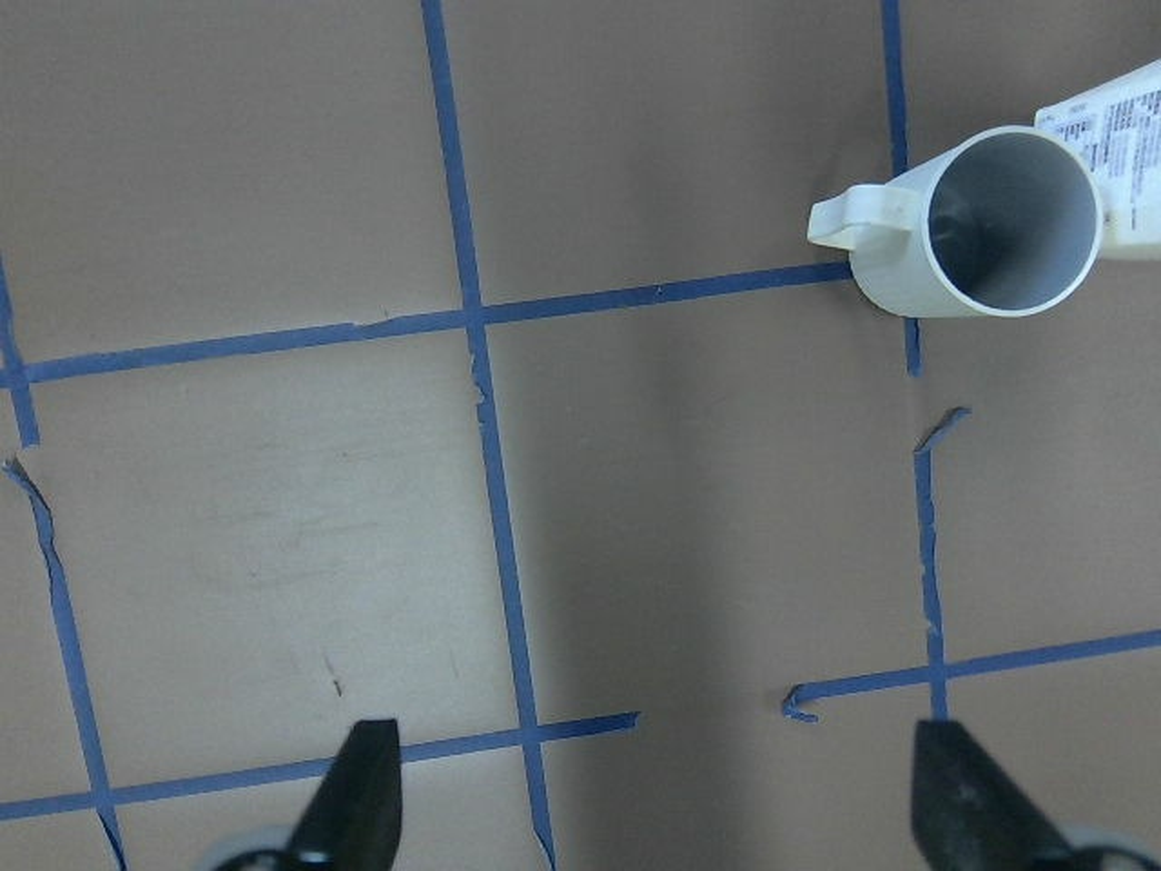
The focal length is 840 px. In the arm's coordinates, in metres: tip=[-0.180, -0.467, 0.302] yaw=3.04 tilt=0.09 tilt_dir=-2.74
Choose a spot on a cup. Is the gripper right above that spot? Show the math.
Cup: pixel (989, 227)
Spot straight below the gripper: (570, 503)
Gap right in the picture ≈ 0.223 m
Gap up in the picture ≈ 0.145 m
Picture right, in the arm's axes = (cos(yaw), sin(yaw)) = (cos(3.04), sin(3.04)) = (-0.995, 0.101)
Picture up, in the arm's axes = (-sin(yaw), cos(yaw)) = (-0.101, -0.995)
Move = gap right × picture right + gap up × picture up = 0.223 × (-0.995, 0.101) + 0.145 × (-0.101, -0.995) = (-0.237, -0.122) m
Goal = tip + move = (-0.180, -0.467) + (-0.237, -0.122) = (-0.417, -0.589) m
Length of the move = √((-0.237)² + (-0.122)²) = 0.267 m
Lined up (within 0.02 m)? 0.267 ≥ 0.02, so no
